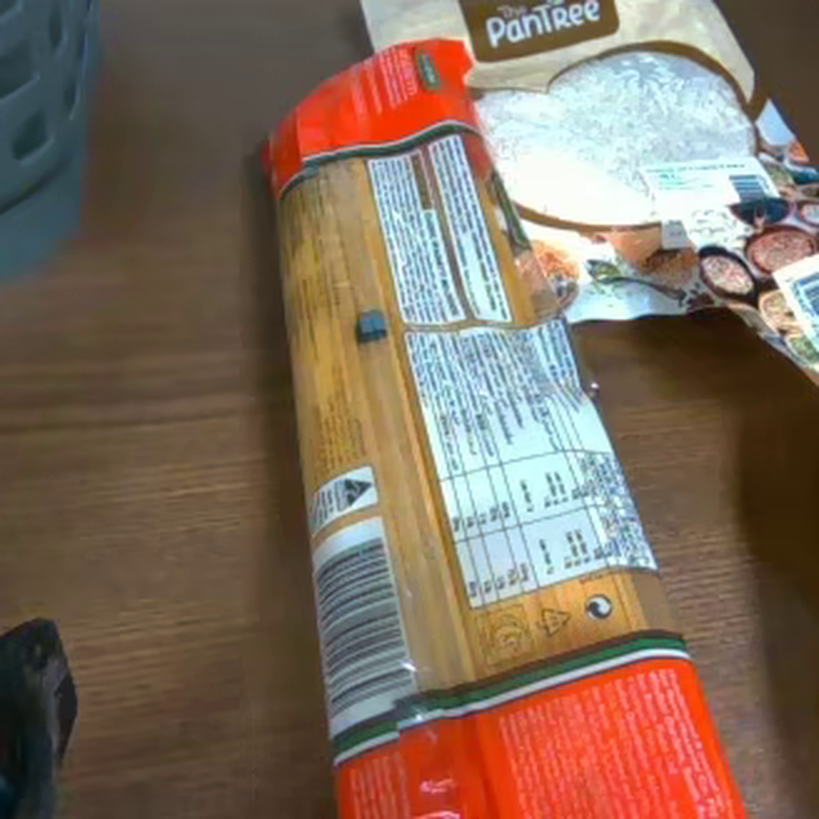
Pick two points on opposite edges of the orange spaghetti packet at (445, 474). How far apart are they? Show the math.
Actual span ≈ 7.8 cm
Edges: (311, 521), (601, 420)
Span in the image = √((601 − 311)² + (521 − 420)²) = 307 px
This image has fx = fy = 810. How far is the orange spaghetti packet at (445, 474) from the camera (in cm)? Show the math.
Distance = focal length × actual span ÷ span in the image = 810 × 7.8 ÷ 307 = 20.6 cm
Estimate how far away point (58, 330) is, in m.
0.275
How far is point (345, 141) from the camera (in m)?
0.275
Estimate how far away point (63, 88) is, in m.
0.266
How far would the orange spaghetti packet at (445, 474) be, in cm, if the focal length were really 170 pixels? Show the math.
Distance = focal length × actual span ÷ span in the image = 170 × 7.8 ÷ 307 = 4.3 cm
